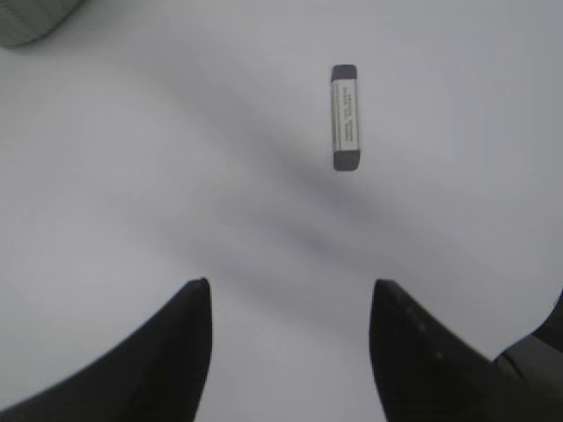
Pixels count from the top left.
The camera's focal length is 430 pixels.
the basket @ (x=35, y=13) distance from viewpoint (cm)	23
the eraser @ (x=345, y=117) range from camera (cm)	27
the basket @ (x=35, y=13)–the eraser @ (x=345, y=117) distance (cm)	18
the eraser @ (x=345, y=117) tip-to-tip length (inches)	3
